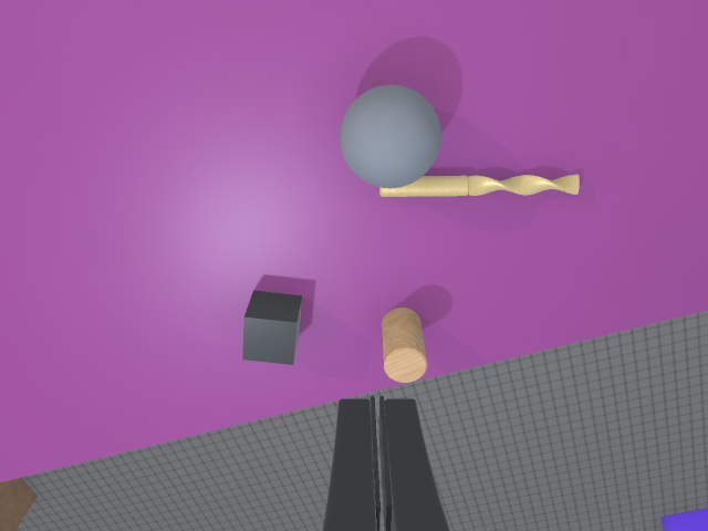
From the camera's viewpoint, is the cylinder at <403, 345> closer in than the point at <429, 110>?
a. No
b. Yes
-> a
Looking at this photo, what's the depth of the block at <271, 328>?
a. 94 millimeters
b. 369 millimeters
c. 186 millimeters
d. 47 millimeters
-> b
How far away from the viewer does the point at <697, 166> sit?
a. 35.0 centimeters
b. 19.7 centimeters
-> a
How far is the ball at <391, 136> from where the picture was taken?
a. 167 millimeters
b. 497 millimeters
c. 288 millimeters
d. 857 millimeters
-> c
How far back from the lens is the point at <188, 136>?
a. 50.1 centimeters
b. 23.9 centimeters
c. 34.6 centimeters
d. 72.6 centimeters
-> c
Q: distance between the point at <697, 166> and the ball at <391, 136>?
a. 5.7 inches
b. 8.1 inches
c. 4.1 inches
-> b
